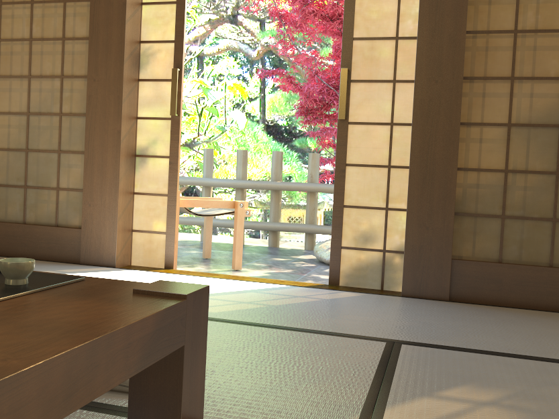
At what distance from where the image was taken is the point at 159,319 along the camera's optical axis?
115 cm

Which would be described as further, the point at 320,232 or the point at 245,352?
the point at 320,232

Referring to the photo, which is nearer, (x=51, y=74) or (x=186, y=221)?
(x=51, y=74)

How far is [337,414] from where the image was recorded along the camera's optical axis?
5.13 ft

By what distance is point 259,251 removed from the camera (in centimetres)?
591

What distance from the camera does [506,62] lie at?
3.22 meters

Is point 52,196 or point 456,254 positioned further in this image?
point 52,196

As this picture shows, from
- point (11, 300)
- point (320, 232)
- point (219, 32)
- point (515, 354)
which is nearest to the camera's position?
point (11, 300)

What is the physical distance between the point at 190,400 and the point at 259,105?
8738mm

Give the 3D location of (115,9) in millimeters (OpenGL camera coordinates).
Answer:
(-1030, 1262, -3721)

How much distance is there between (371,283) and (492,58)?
1441mm

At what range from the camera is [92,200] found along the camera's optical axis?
3.81 meters

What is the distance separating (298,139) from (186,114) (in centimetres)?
189

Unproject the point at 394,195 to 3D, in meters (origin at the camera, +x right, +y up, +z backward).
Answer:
(0.68, 0.08, -3.51)

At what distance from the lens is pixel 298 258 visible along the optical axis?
555cm

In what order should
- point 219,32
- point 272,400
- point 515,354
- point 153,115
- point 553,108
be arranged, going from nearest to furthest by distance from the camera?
point 272,400 < point 515,354 < point 553,108 < point 153,115 < point 219,32

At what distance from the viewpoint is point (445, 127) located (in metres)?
3.22

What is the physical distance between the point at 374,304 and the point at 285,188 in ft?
10.8

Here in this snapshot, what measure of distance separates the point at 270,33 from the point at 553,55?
709cm

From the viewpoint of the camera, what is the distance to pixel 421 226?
3276 mm

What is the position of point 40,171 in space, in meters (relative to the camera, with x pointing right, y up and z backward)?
(-1.62, 0.26, -4.01)

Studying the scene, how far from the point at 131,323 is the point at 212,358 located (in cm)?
98

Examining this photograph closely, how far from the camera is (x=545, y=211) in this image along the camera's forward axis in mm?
3195
